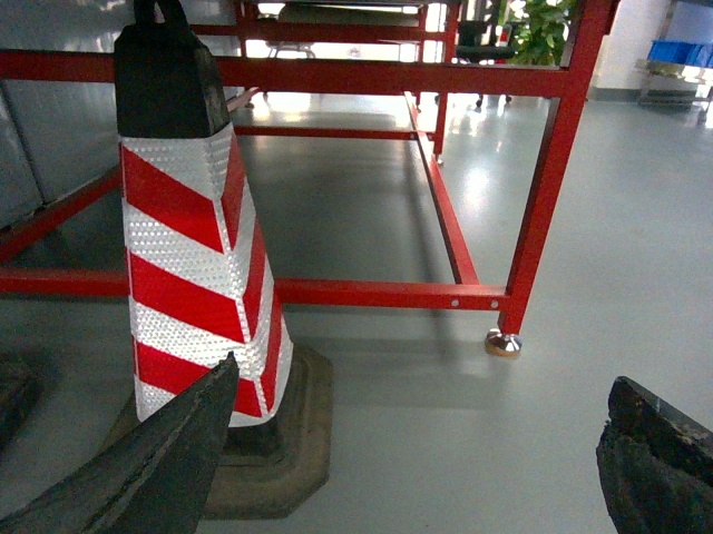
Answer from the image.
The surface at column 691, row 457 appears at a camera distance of 0.07 m.
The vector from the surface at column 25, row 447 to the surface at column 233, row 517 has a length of 0.38 m.
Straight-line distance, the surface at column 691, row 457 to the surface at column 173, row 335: 0.59 m.
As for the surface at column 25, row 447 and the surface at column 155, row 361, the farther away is the surface at column 25, row 447.
